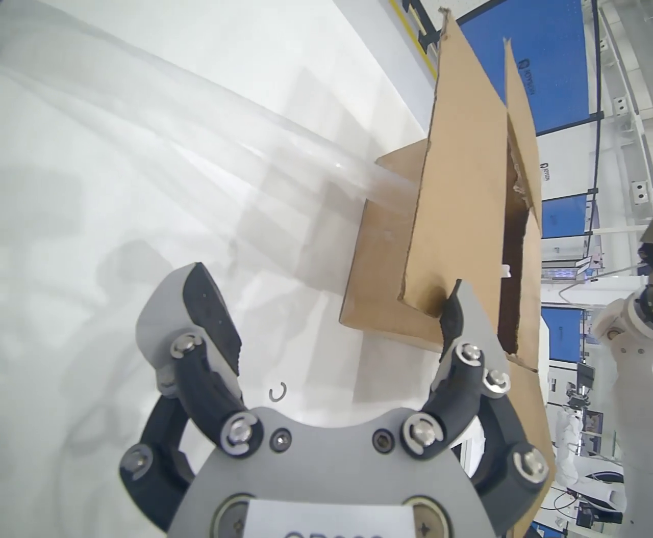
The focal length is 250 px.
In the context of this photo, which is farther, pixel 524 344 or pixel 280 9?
pixel 524 344

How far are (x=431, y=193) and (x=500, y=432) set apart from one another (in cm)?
11.1

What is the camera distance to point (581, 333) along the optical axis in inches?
200.62

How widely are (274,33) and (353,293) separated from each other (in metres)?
0.285

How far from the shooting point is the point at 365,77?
33.2cm

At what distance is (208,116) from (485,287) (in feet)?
0.818

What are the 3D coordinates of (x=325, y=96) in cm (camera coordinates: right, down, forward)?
(-0.9, -20.4, 28.1)

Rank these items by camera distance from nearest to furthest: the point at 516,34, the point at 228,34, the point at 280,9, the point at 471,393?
1. the point at 471,393
2. the point at 228,34
3. the point at 280,9
4. the point at 516,34

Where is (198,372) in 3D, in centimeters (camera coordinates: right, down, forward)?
(-4.0, 3.1, 7.1)

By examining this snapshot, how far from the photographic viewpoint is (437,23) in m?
1.750

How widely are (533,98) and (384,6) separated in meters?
1.658

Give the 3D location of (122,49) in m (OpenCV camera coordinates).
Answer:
(-0.144, -0.150, 0.150)

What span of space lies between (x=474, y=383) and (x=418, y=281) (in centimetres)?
5.7

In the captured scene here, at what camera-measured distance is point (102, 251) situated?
146 mm

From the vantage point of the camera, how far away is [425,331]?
8.31 inches

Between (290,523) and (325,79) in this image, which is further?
(325,79)

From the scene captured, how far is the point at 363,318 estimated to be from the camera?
262mm

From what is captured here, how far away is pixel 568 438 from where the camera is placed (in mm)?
1320

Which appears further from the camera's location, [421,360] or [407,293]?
[421,360]

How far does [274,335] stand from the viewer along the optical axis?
23.0 cm

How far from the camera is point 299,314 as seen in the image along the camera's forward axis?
0.249 m

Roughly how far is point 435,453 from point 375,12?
7.240ft

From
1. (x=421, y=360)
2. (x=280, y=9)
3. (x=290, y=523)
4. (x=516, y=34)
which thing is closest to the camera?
(x=290, y=523)
